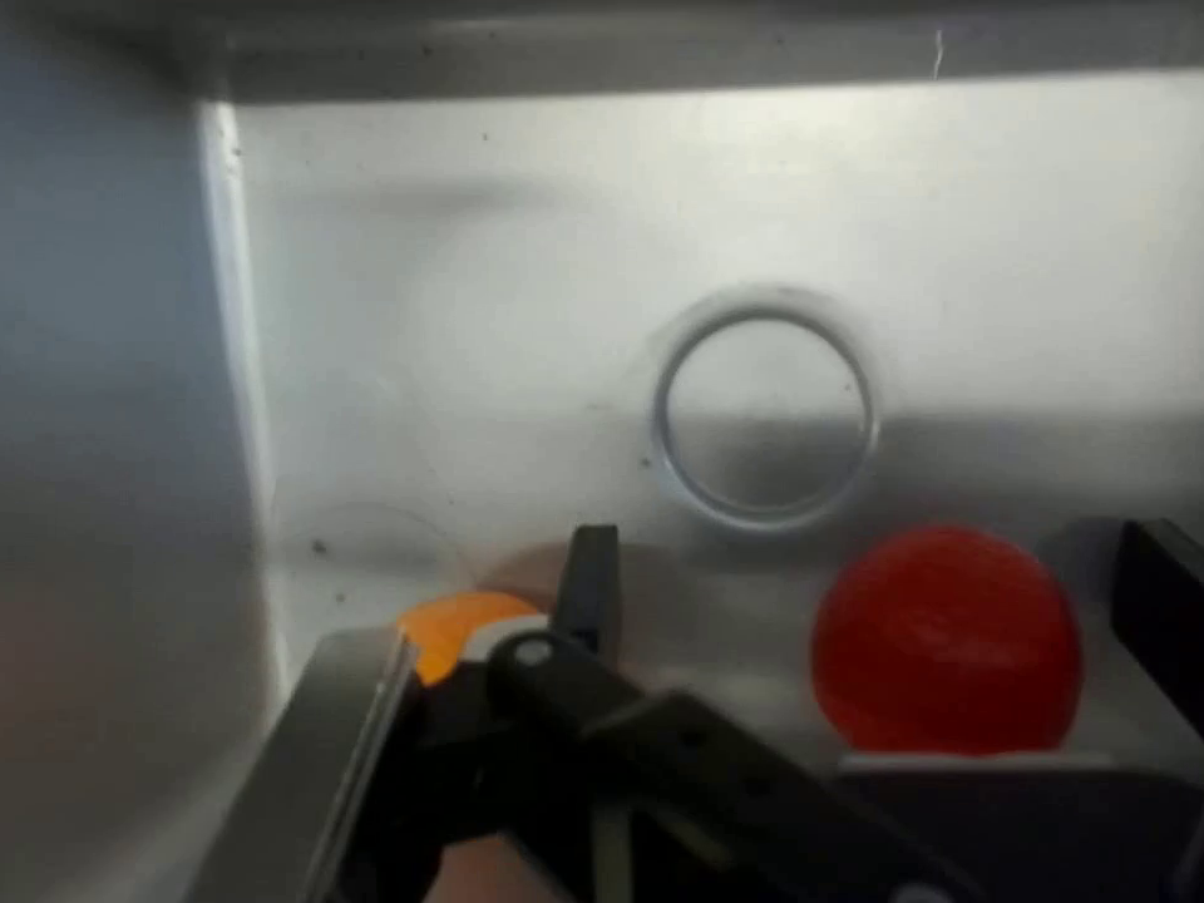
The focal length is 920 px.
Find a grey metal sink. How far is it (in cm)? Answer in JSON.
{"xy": [766, 190], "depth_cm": 16.6}
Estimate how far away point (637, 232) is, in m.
0.172
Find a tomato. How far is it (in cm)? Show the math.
Position in the image: (946, 642)
Edges: (812, 640), (1080, 640)
Size in the image = 1080 - 812 = 268 px
True size: about 4.4 cm
Distance from the camera = focal length * true size / size in the image = 920 * 4.4 / 268 = 15.1 cm
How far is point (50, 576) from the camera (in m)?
0.160
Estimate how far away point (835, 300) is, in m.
0.169
